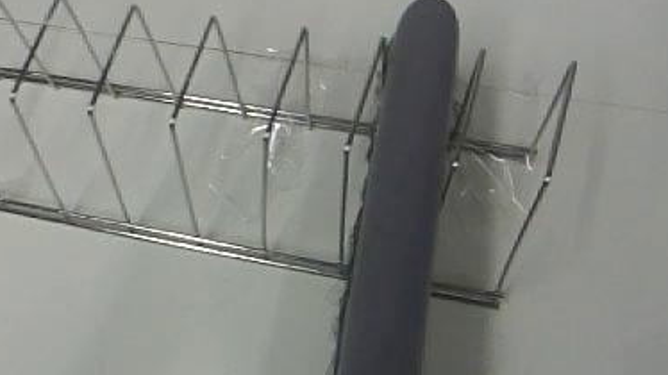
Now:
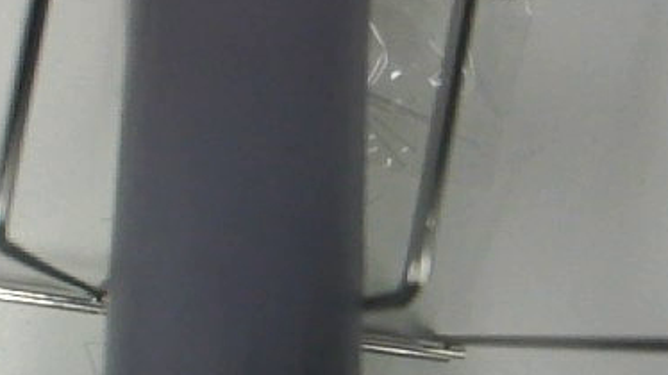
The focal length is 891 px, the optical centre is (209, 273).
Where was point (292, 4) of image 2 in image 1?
[423, 103]
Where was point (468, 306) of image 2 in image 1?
[510, 285]
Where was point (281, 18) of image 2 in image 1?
[420, 105]
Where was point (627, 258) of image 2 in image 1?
[586, 269]
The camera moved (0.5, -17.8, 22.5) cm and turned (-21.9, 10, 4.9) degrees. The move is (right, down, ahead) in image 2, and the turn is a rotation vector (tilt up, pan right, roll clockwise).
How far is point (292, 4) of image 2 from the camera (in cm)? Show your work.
Match in image 1: (423, 103)
Lens distortion: small
Corrected for the turn = (423, 103) rotated by (21.9, -10, -4.9) degrees = (250, -303)
Parallax in y = -303 - 4 = -307 px
Pixels from centre = -303 - 273 = -576 px
Depth = (focal length * move down - pixels from centre * move ahead) / parallax = (891 * (-17.8) - (-576) * 22.5) / (-307) = (-15859.8 - (-12960)) / (-307) = -2899.8 / (-307) = 9.4 cm
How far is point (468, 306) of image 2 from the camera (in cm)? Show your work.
Match in image 1: (510, 285)
Lens distortion: small
Corrected for the turn = (510, 285) rotated by (21.9, -10, -4.9) degrees = (344, -85)
Parallax in y = -85 - 306 = -391 px
Pixels from centre = -85 - 273 = -358 px
Depth = (focal length * move down - pixels from centre * move ahead) / parallax = (891 * (-17.8) - (-358) * 22.5) / (-391) = (-15859.8 - (-8055)) / (-391) = -7804.8 / (-391) = 20.0 cm
